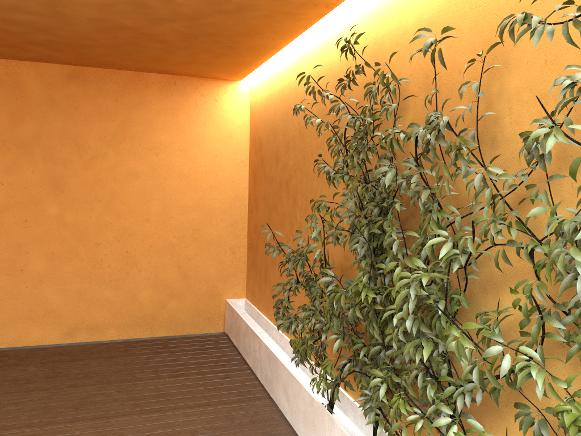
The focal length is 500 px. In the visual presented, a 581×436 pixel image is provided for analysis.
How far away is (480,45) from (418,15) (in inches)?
22.6

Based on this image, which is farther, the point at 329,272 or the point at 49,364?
the point at 49,364

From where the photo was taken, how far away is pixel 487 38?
2.16 metres

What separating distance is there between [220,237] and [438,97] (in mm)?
3930

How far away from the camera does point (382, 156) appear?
245 centimetres

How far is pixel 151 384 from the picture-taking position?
4.47m

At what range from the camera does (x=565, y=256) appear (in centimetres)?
143

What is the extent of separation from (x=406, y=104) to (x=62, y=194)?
4.08 metres

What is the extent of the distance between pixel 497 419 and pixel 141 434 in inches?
100.0

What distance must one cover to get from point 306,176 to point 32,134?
3069 millimetres

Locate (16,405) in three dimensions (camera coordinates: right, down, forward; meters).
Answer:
(-2.17, 1.48, 3.99)

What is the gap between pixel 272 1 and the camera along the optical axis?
3.27 meters

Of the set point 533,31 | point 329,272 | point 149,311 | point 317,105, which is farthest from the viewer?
point 149,311

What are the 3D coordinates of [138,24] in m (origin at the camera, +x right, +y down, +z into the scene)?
(-1.16, -1.48, 3.83)

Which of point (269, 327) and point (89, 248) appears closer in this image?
point (269, 327)

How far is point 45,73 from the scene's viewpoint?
5.26 meters

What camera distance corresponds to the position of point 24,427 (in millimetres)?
3636

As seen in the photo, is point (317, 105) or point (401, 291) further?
point (317, 105)

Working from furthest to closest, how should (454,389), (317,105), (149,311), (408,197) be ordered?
(149,311), (317,105), (408,197), (454,389)

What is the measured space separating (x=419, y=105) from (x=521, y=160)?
80 centimetres

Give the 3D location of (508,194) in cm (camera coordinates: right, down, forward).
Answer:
(81, -9, 188)

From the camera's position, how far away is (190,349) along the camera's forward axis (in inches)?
212

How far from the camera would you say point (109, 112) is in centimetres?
549
